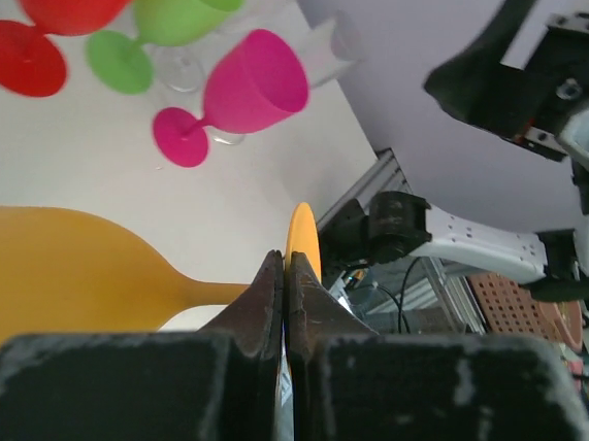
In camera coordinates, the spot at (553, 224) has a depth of 0.75 meters.
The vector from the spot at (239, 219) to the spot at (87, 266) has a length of 0.34 meters.
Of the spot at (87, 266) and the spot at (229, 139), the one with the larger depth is the spot at (229, 139).
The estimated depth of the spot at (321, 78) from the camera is 0.42 meters.
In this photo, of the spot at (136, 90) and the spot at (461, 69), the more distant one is the spot at (136, 90).
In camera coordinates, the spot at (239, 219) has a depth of 0.50 meters.
